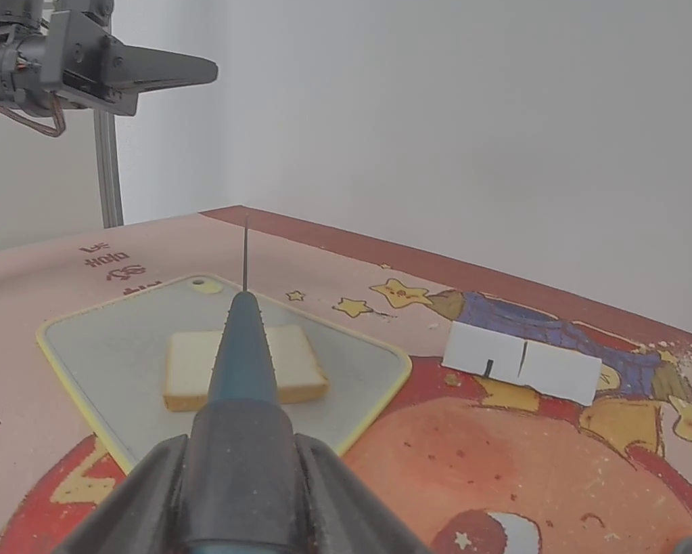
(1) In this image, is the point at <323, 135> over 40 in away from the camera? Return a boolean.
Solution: false
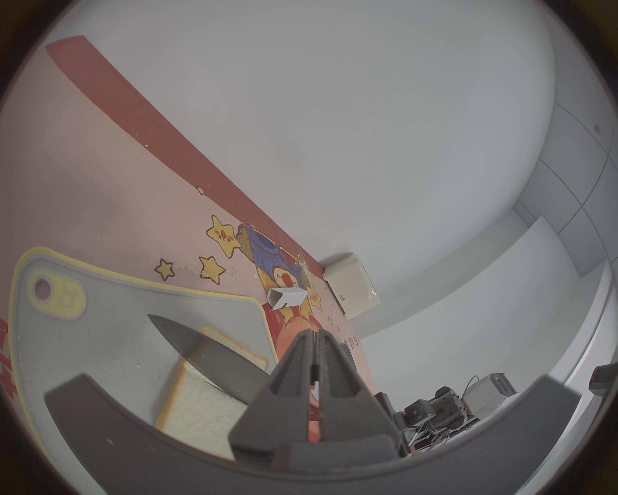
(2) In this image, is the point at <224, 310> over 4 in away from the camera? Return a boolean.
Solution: true
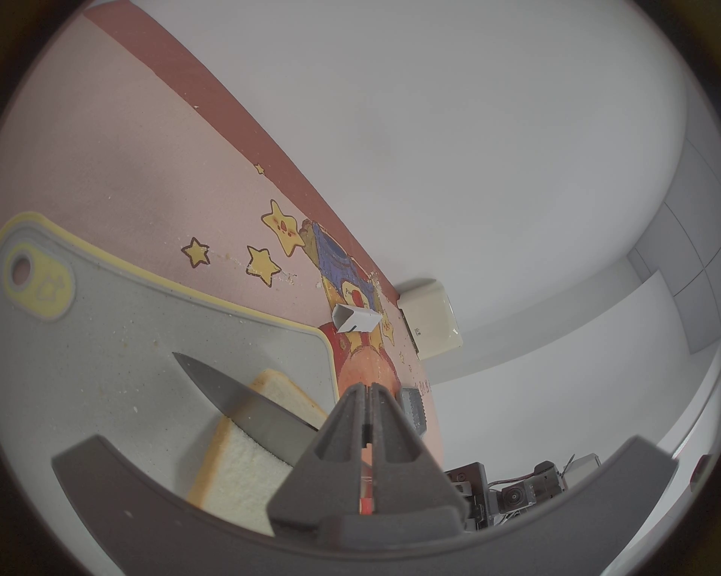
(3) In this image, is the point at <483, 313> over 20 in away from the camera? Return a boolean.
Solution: true
